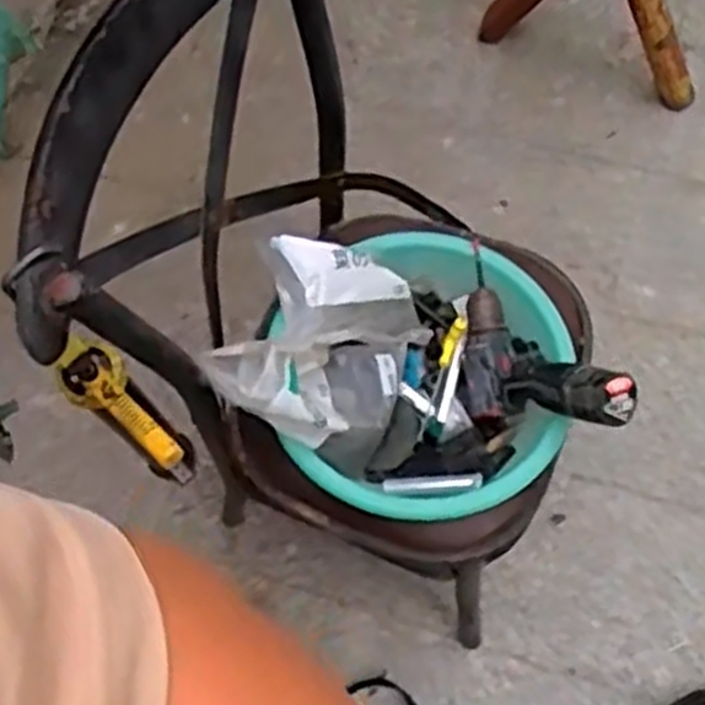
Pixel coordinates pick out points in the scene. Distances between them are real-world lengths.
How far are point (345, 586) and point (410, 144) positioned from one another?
32.90 inches

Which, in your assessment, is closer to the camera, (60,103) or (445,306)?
(60,103)

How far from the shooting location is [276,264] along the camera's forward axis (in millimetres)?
1026

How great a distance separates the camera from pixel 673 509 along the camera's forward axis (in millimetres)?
1580

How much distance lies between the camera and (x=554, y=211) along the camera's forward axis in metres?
1.834

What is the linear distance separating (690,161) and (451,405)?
1023mm

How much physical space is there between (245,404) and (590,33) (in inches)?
54.87

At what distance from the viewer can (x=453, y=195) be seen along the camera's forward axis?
1827mm

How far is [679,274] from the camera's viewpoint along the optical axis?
176.1 cm

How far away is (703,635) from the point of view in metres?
1.497

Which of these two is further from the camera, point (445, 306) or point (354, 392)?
point (445, 306)

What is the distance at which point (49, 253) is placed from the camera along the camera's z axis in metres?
0.741

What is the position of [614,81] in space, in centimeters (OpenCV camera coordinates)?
(51.8, -53.6, 192.6)

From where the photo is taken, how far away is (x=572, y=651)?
1503mm

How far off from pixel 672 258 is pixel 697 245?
0.166 feet

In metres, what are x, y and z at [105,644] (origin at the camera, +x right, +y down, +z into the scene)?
(-0.057, 0.067, 0.222)

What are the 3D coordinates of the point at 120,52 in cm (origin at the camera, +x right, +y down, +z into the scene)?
(-19.6, -25.4, 80.5)

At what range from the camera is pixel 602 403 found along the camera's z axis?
921mm

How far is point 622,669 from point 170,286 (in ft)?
3.151

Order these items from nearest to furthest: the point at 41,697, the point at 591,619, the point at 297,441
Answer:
1. the point at 41,697
2. the point at 297,441
3. the point at 591,619

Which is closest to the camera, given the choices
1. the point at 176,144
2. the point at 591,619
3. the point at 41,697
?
the point at 41,697

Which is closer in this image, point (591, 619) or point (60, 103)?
point (60, 103)

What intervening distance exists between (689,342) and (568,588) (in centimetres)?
49.5
